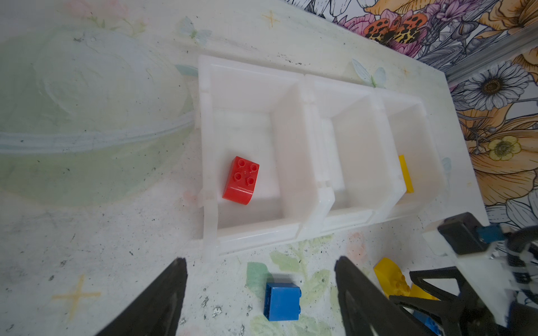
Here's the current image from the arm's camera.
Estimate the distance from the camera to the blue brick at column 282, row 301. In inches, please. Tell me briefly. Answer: It's roughly 8.3 inches from the lens.
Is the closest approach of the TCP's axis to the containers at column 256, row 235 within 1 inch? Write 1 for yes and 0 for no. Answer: 0
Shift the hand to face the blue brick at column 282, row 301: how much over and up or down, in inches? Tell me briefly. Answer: It needs 0.8 inches right and 5.4 inches down.
